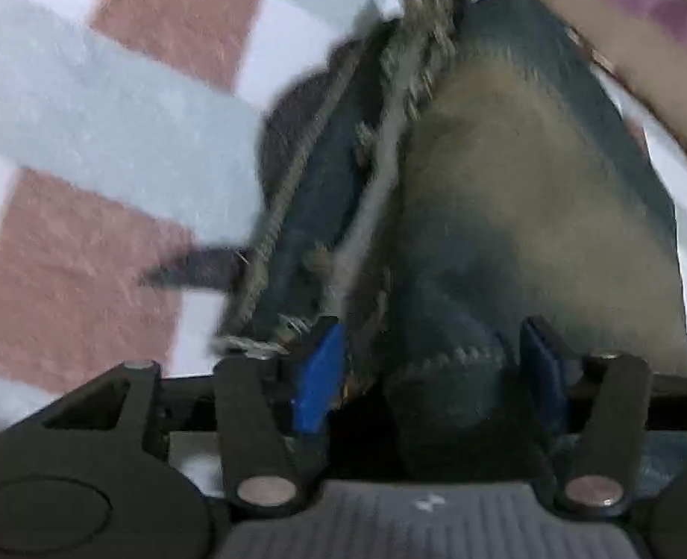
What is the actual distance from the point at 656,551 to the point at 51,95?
207 mm

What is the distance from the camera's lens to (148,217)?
18.6 cm

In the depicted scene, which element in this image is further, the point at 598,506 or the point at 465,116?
the point at 465,116

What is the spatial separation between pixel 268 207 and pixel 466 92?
0.09 metres

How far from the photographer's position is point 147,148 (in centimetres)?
19.1

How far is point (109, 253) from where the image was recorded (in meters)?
0.17

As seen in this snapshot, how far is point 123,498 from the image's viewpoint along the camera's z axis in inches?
2.51

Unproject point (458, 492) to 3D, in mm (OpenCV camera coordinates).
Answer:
(14, 28, 66)

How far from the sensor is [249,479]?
71mm

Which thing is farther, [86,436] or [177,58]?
[177,58]

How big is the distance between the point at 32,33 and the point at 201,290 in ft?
0.38

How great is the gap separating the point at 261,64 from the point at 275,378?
0.17 m

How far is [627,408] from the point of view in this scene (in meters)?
0.07

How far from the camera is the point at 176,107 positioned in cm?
20.2

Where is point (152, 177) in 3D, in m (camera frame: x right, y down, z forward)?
(-0.070, -0.035, 0.190)

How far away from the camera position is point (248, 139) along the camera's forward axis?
8.58 inches

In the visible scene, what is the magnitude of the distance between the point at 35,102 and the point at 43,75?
0.039ft

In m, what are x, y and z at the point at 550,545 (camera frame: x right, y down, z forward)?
(0.022, 0.031, 0.055)

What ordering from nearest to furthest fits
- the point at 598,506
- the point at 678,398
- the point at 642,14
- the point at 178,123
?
the point at 598,506, the point at 678,398, the point at 178,123, the point at 642,14

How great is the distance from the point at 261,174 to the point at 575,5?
14.82 inches

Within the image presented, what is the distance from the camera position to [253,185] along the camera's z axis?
21.5 centimetres

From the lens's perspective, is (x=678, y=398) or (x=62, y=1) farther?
(x=62, y=1)

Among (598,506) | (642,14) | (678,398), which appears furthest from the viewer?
(642,14)
